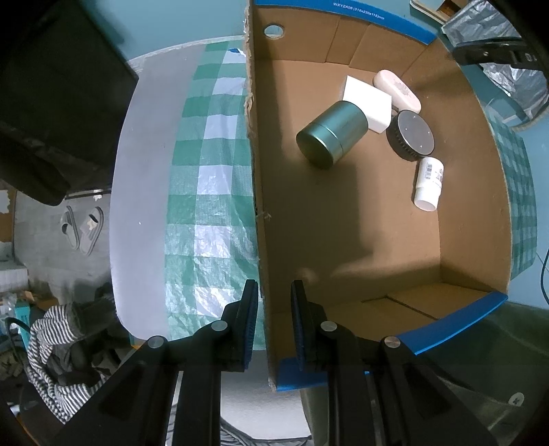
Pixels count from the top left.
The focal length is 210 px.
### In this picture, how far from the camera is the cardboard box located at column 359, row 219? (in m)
about 0.198 metres

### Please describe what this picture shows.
A black gripper is positioned above an open cardboard box holding several small items, on a table with a green and white checked covering.

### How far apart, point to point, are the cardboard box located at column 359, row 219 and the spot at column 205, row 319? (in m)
about 0.183 metres

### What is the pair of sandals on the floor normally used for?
Sandals are normally worn on the feet for walking.

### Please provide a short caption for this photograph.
Small items in a cardboard box

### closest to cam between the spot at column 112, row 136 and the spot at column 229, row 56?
the spot at column 229, row 56

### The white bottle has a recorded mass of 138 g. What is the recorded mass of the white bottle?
138 g

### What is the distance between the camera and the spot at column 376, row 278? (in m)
about 0.197 metres

